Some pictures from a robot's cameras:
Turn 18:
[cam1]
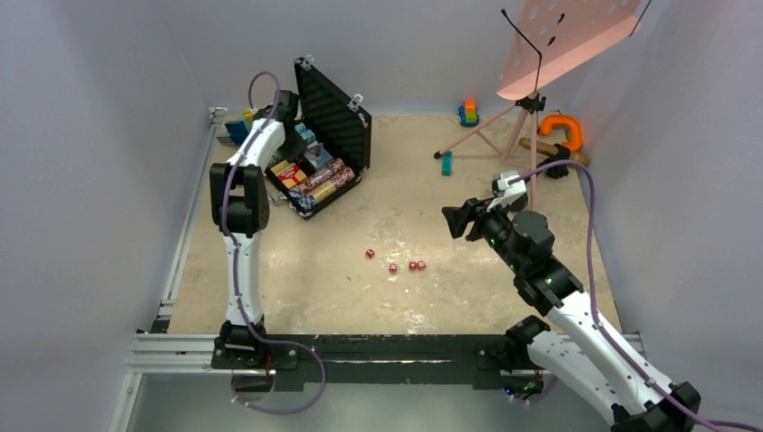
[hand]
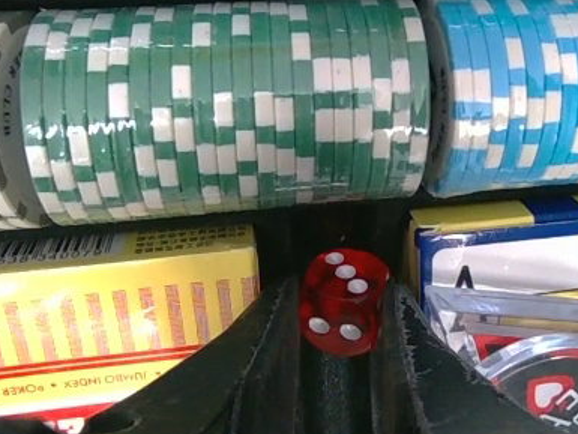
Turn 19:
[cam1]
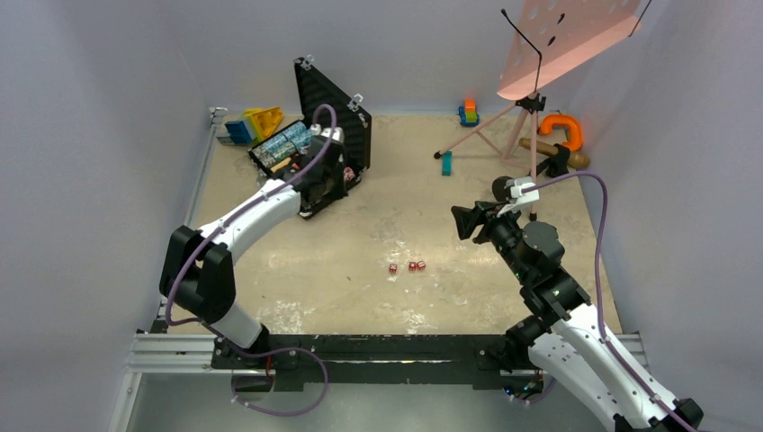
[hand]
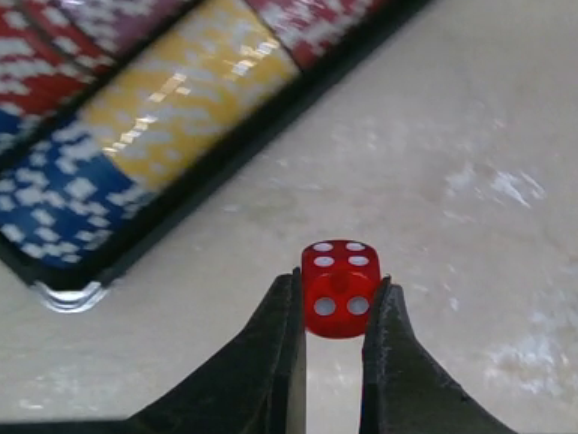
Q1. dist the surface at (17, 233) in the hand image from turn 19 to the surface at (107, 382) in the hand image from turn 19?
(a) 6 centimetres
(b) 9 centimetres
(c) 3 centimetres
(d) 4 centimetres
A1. b

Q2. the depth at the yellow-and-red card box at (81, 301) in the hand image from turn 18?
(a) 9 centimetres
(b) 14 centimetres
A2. b

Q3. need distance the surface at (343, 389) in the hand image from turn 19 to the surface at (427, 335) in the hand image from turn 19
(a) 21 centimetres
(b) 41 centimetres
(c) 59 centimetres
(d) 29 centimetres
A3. a

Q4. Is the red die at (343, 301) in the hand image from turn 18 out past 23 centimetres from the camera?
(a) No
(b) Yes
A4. a

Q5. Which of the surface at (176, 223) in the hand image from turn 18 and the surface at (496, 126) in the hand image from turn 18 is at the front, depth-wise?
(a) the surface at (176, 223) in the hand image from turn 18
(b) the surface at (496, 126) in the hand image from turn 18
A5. b

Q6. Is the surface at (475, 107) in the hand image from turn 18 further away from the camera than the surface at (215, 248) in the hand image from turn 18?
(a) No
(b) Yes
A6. a

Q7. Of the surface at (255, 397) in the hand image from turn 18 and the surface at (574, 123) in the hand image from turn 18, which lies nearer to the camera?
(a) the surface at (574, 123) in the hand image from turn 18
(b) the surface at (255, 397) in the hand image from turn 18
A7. b

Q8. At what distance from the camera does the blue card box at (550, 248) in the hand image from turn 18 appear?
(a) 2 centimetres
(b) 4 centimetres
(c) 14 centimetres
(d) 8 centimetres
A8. c

